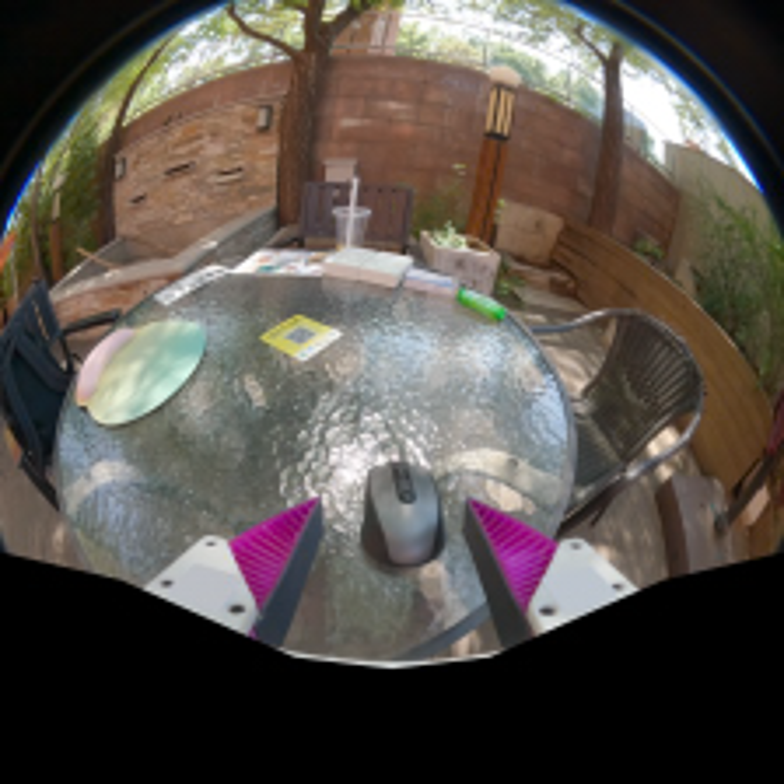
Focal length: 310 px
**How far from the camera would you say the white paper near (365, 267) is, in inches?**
The depth is 21.6 inches.

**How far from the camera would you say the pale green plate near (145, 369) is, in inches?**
The depth is 12.4 inches.

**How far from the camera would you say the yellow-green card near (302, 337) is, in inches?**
The depth is 15.9 inches.

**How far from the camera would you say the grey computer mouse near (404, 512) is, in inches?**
The depth is 7.9 inches.

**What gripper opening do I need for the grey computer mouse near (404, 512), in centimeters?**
About 5.2 centimeters, judging by the image.

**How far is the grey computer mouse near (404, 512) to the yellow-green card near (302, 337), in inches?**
I'd say 11.3 inches.

